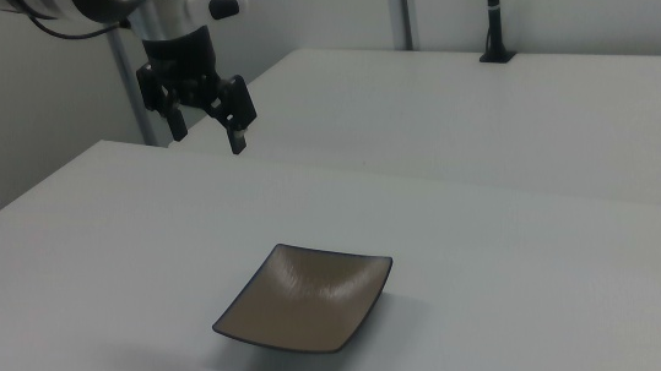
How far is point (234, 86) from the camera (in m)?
0.853
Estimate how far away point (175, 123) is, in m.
0.946
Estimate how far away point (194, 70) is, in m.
0.840
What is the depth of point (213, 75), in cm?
86.3
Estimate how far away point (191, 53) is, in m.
0.827
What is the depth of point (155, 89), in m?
0.922
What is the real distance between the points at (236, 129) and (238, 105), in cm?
4.1
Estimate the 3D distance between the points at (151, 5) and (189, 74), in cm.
9.2
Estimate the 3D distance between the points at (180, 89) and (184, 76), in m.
0.049
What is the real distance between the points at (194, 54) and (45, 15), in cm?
16.2
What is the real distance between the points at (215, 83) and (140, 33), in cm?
10.1
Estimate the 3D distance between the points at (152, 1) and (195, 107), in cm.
15.5
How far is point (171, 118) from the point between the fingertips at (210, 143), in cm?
5.8
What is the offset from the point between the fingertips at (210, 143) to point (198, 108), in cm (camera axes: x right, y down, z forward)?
-0.6, -3.8, -5.1
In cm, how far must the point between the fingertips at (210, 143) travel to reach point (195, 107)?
6.5
